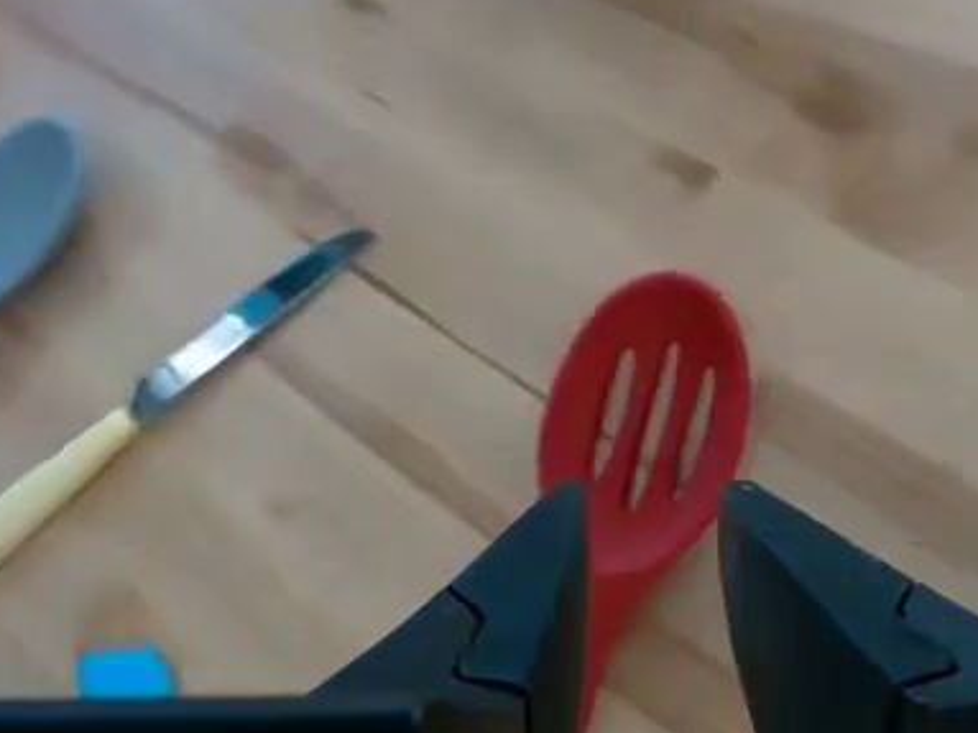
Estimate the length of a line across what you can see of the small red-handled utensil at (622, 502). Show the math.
Physical size ≈ 4.8 cm
Opposite edges: (539, 461), (695, 539)
Apparent size = √((695 − 539)² + (539 − 461)²) = 174 px
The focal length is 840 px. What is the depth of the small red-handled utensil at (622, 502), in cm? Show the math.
Distance = focal length × physical size ÷ apparent size = 840 × 4.8 ÷ 174 = 23.2 cm
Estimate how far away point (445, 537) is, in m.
0.253
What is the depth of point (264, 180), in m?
0.300
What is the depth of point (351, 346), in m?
0.276
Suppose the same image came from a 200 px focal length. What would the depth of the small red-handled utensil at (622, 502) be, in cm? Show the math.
Distance = focal length × physical size ÷ apparent size = 200 × 4.8 ÷ 174 = 5.5 cm
